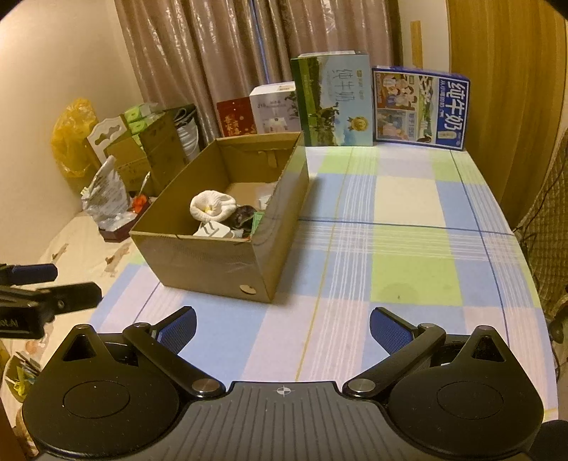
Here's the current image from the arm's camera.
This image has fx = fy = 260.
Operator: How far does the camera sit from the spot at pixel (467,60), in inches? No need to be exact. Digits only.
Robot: 19
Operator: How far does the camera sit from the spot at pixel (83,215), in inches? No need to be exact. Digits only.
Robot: 52
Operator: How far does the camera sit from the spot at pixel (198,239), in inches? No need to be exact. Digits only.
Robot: 13
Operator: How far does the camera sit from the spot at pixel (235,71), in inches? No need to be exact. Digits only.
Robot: 56
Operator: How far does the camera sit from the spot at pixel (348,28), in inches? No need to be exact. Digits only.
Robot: 42
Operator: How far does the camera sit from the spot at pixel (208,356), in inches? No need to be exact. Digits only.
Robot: 13
